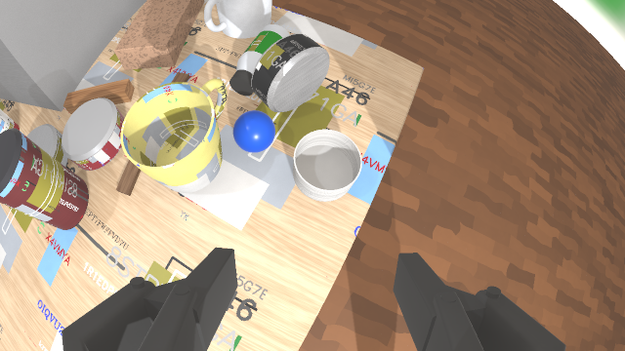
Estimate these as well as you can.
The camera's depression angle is 67°.
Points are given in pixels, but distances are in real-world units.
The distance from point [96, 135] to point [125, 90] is 7.5cm.
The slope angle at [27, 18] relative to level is 90°.
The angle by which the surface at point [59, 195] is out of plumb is 0°.
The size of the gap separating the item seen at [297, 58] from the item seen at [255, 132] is 0.7cm.
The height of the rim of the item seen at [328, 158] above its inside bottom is 2.9cm.
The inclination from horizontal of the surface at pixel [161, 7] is 0°.
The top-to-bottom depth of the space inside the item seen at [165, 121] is 6.7cm.
